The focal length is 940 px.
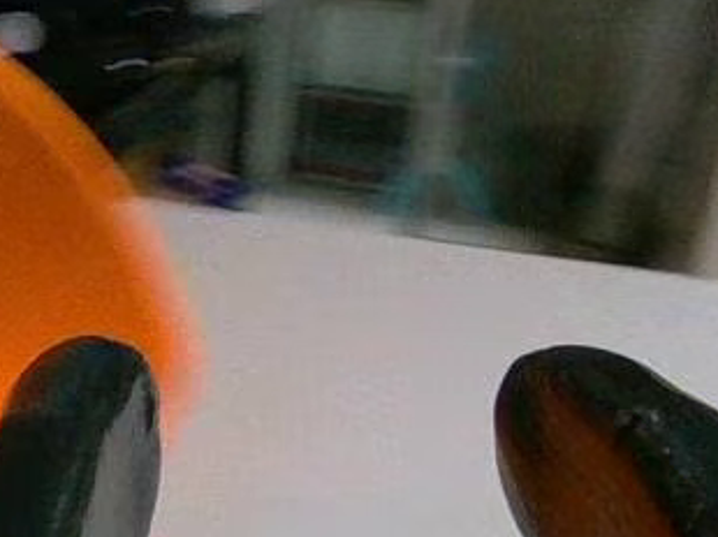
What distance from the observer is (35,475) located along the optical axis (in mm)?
69

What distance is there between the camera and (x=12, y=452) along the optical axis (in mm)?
71

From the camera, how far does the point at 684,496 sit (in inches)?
2.81

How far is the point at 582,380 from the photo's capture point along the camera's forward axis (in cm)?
8.9

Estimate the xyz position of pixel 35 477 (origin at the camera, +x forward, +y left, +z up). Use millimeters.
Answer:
(68, 24, -16)

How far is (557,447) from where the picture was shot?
3.55 inches

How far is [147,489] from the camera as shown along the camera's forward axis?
0.329ft

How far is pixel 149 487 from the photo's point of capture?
0.102m

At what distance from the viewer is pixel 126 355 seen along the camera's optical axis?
9.6 centimetres

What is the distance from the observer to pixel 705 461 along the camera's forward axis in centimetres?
7.5
